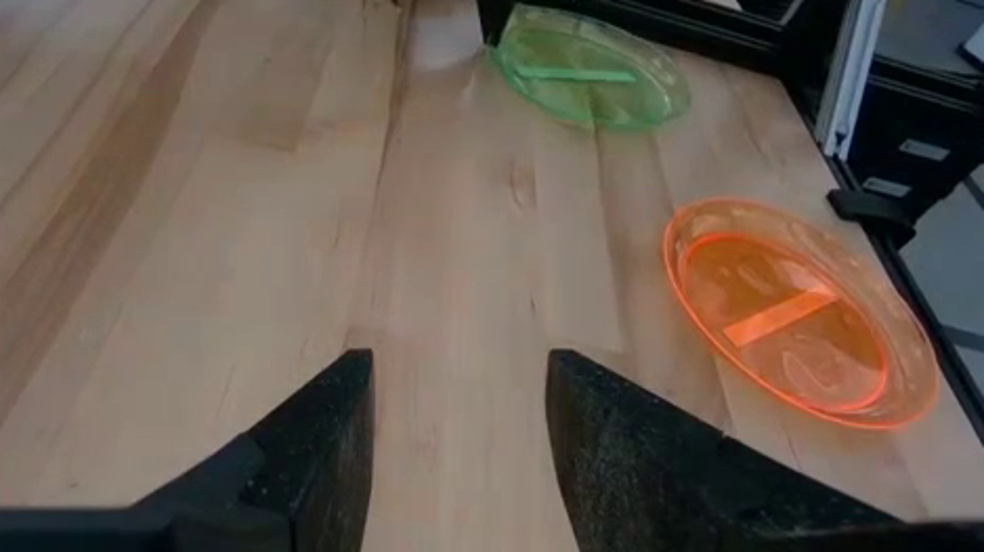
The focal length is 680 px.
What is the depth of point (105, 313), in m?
0.275
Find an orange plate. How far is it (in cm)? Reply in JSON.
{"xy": [798, 313], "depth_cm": 38.1}
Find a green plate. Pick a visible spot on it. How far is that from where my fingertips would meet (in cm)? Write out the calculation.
Where the fingertips would meet: pixel (472, 388), depth ≈ 11.0 cm
Green plate: pixel (580, 66), depth ≈ 51.6 cm
Forward = object depth − fingertip depth = 51.6 − 11.0 = 40.6 cm
Right of the fingertips ≈ 12.0 cm
Down from the fingertips ≈ -17.4 cm
Straight-line distance = √(forward² + right² + down²) = √(40.6² + 12.0² + (-17.4)²) = 45.8 cm
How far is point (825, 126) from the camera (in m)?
0.533
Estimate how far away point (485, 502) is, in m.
0.262
